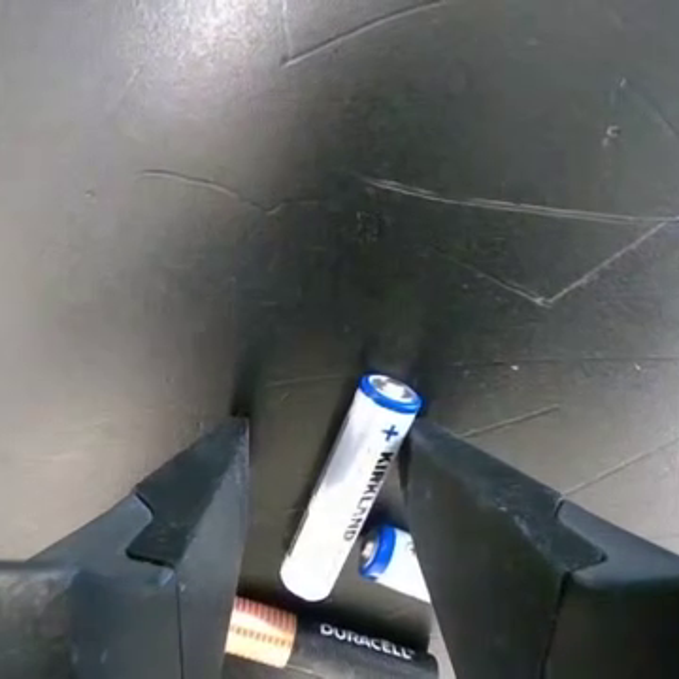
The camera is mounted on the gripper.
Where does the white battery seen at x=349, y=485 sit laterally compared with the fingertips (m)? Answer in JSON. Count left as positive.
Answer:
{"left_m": -0.004}
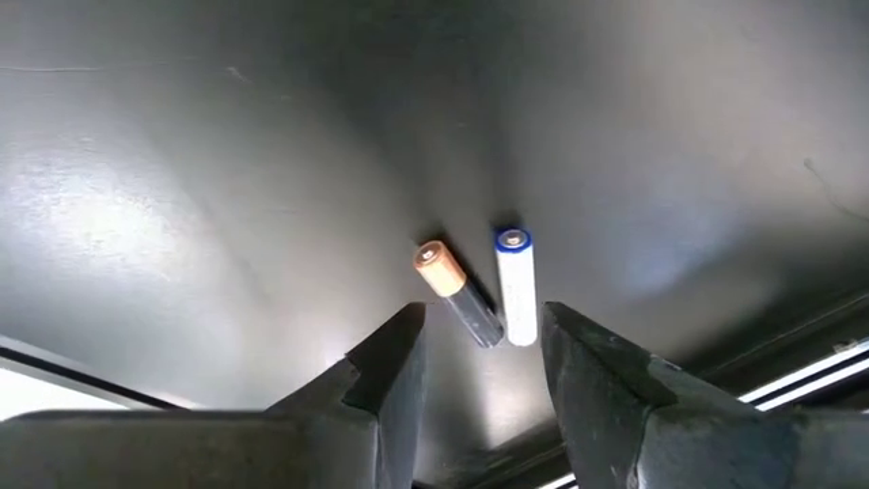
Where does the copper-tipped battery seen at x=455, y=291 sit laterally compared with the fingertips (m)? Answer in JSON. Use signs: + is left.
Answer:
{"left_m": 0.005}
